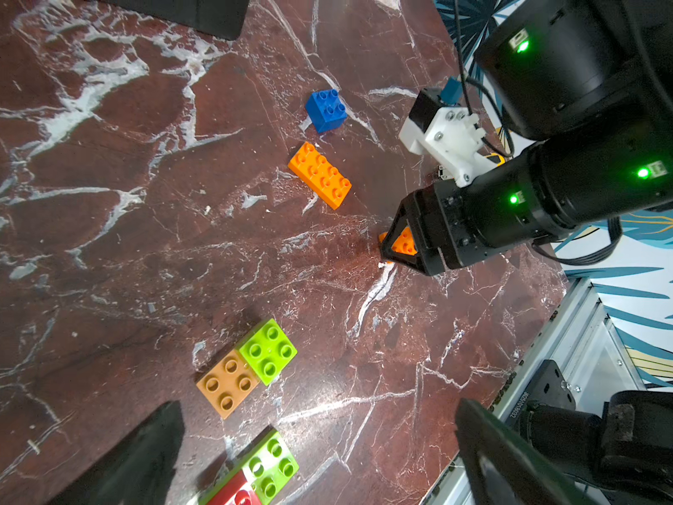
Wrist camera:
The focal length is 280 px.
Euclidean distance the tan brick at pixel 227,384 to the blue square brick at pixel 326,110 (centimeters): 25.2
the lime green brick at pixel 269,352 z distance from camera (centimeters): 20.2
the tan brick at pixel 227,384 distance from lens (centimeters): 20.0
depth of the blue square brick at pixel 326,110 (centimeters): 28.9
